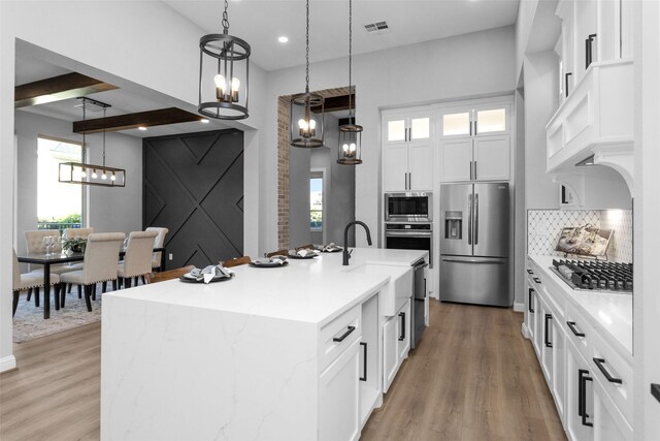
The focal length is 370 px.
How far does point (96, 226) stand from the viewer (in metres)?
7.46

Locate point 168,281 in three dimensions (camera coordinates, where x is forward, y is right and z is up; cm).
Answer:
(208, -90, -34)

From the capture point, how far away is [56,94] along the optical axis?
480 centimetres

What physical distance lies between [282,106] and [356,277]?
15.0 ft

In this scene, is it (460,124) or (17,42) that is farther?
(460,124)

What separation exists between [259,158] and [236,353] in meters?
4.78

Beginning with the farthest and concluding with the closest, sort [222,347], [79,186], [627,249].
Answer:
[79,186], [627,249], [222,347]

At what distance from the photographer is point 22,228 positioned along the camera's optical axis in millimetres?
6102

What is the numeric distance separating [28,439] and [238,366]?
58.4 inches

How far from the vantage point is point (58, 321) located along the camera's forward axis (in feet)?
13.6

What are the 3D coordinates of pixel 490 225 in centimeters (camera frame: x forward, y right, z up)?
(482, 207, -7)

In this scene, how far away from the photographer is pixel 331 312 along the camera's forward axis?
1.43 meters

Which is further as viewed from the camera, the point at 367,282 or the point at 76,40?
the point at 76,40

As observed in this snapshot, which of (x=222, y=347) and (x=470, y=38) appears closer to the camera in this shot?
(x=222, y=347)

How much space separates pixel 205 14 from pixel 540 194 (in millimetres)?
4212

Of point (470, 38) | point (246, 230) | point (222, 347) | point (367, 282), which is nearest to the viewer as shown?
point (222, 347)

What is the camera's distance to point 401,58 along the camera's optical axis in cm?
531

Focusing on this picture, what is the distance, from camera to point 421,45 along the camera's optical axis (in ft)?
17.0

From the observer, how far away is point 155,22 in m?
4.02

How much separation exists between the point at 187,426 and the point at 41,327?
134 inches

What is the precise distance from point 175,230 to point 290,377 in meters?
7.56

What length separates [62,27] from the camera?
124 inches

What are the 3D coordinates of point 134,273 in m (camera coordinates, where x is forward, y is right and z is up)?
(5.08, -2.66, -0.72)
